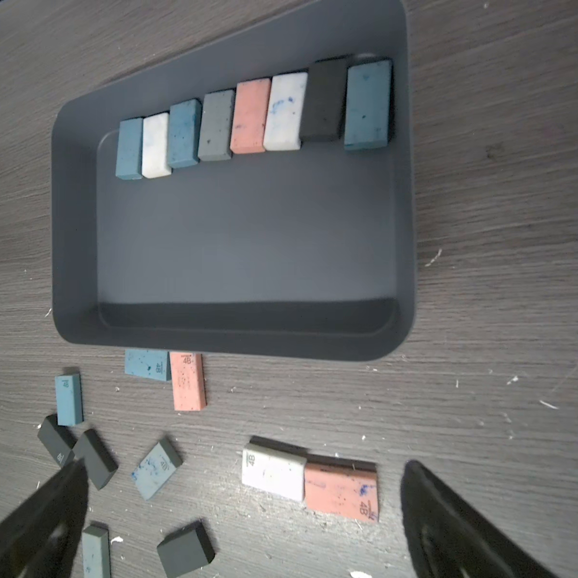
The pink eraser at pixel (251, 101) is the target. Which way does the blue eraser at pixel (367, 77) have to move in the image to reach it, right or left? Left.
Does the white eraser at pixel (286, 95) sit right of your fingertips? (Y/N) Y.
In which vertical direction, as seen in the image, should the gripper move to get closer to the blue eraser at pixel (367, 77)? Up.
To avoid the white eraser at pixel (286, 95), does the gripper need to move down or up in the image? Down.
